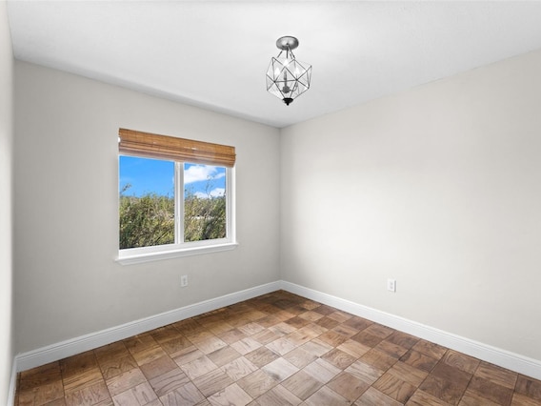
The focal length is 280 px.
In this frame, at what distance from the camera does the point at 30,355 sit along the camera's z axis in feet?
7.01

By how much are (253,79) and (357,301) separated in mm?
2487

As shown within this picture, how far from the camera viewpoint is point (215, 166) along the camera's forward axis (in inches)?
134

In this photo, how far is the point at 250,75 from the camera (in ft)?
7.82

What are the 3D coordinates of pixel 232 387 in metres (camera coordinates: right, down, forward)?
(-0.26, 1.26, 1.94)

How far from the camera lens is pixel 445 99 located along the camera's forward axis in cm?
240

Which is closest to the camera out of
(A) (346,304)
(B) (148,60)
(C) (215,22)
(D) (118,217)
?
(C) (215,22)

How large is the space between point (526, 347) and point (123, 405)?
9.15ft

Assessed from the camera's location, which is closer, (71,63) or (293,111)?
(71,63)

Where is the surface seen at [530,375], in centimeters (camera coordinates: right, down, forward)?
(186, 123, 199)

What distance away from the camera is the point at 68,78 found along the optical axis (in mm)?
2308

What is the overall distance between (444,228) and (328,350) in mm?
1448

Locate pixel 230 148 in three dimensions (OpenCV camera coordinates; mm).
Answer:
(-470, -654, 3388)

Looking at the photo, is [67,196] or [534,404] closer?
[534,404]

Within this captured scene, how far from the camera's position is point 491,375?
201cm

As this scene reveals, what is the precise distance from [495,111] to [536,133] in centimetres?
31

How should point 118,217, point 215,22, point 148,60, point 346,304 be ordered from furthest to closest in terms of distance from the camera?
point 346,304, point 118,217, point 148,60, point 215,22

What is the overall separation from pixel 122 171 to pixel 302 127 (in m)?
2.16

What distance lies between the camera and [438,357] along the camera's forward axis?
225 centimetres

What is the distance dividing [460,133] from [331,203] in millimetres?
1435

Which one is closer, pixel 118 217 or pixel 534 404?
pixel 534 404

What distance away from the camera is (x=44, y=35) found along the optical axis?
1.84m

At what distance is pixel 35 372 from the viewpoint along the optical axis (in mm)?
2101
